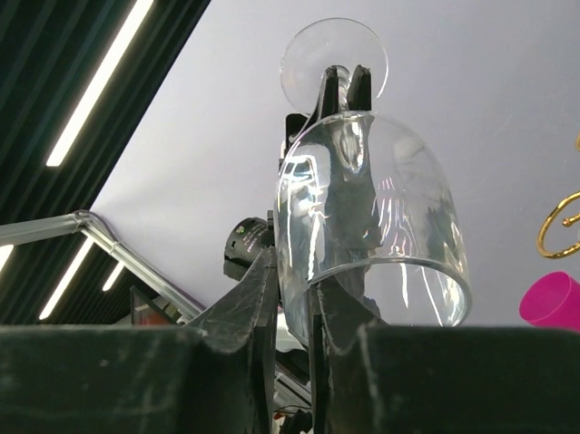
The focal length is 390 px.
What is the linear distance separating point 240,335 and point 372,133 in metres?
0.091

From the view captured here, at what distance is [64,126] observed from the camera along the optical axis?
7.262 feet

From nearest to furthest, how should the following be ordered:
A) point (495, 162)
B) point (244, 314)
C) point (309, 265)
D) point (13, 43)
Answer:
point (244, 314) → point (309, 265) → point (495, 162) → point (13, 43)

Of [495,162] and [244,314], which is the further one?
[495,162]

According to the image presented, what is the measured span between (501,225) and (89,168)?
2.550 metres

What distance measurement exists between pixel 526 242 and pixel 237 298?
815mm

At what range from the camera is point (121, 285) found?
3968mm

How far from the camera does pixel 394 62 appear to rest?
2.485 feet

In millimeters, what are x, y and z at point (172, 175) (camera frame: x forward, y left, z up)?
(878, 261, 93)

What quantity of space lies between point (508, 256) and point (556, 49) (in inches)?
15.68

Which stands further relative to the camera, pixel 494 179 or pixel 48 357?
pixel 494 179

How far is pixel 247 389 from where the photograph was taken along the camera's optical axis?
6.1cm

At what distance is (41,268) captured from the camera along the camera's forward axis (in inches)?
115.18

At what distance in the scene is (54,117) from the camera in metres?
2.120

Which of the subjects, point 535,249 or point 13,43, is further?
point 13,43

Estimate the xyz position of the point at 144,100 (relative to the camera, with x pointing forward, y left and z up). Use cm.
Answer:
(256.7, 94.0, 76.0)

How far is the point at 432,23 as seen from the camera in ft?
2.411

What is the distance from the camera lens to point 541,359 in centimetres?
3.2

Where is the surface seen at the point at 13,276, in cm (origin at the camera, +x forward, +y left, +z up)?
(274.4, 191.1, -41.4)

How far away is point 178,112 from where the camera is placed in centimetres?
85.6

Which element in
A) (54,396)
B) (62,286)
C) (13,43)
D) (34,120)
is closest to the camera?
(54,396)

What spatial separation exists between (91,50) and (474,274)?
6.901 feet

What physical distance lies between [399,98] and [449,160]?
0.158m
